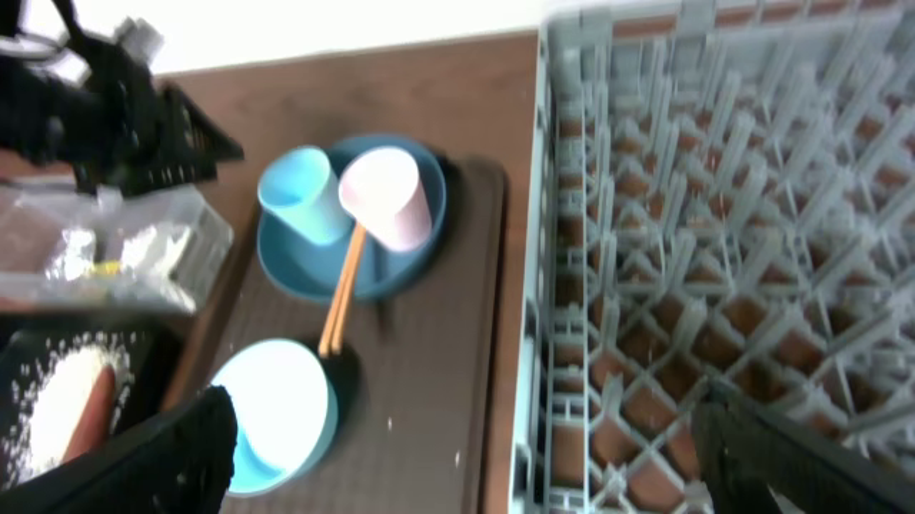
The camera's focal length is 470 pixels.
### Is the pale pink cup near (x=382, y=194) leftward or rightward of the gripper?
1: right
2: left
2

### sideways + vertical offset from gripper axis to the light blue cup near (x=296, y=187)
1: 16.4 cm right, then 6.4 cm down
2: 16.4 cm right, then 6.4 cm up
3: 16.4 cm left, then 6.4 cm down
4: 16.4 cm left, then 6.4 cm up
3

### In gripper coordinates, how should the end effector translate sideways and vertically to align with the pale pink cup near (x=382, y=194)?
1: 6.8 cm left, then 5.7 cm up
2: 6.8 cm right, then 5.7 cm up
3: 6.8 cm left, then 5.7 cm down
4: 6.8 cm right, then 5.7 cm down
3

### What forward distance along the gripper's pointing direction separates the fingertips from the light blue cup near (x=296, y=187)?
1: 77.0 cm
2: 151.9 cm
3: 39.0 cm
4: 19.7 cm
3

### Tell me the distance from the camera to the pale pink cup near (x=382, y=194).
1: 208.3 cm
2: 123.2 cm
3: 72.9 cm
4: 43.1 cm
4

